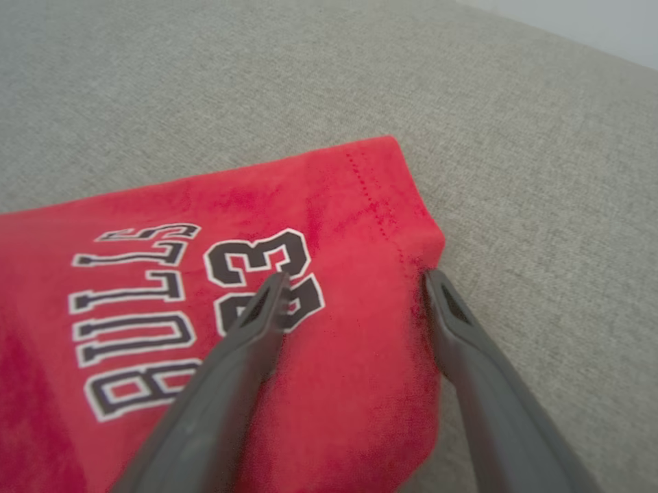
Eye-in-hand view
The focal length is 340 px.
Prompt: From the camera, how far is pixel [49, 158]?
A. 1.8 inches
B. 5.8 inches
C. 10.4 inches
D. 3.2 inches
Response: B

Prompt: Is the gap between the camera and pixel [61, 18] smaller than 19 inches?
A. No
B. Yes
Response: B

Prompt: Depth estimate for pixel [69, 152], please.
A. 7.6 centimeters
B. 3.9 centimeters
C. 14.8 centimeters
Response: C

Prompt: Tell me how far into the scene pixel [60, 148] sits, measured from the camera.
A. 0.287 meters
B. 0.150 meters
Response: B

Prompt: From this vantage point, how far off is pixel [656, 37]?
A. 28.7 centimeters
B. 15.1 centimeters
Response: B

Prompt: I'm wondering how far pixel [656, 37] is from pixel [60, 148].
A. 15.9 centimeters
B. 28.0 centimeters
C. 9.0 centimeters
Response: B

